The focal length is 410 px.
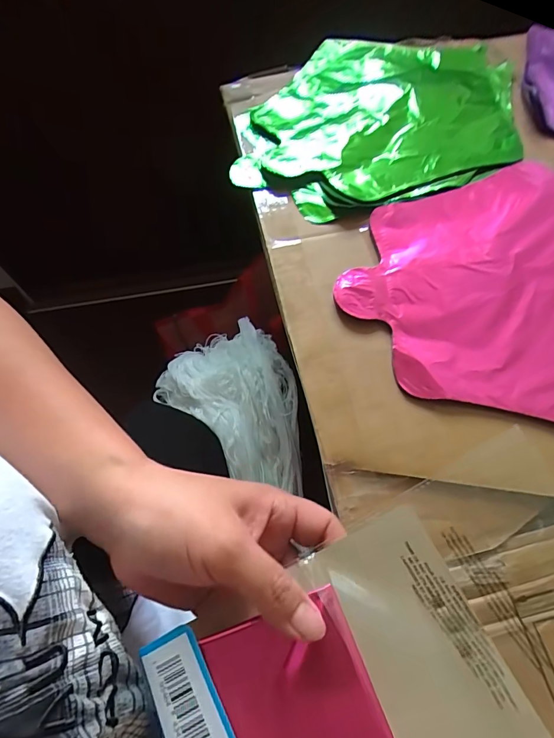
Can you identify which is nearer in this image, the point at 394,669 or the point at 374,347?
the point at 394,669

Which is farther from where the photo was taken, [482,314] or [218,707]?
[482,314]

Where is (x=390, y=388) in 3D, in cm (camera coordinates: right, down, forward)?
(7.5, 1.3, 26.9)

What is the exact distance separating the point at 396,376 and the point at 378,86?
0.34 metres

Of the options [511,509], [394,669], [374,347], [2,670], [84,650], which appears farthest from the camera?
[374,347]

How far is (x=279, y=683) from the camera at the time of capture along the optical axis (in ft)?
0.61

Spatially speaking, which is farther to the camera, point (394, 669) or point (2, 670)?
point (394, 669)

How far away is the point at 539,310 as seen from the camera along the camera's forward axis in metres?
0.29

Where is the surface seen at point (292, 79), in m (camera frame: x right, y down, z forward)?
(0.016, -0.312, 0.440)

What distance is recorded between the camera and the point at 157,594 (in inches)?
8.17

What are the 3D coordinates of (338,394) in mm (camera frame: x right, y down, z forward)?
(40, 17, 268)

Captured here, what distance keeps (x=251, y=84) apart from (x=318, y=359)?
1.140ft

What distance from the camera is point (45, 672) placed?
146 mm

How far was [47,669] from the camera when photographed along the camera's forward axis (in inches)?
5.79

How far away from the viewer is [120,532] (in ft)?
0.64

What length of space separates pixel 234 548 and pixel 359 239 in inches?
9.68

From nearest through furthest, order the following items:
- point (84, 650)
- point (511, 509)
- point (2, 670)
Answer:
point (2, 670) → point (84, 650) → point (511, 509)

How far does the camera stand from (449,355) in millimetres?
277

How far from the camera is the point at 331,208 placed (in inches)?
13.37

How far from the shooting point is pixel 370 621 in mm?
199

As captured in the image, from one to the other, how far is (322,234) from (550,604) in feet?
0.93

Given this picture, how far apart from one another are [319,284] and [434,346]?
0.10 meters

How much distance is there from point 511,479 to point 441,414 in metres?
0.05
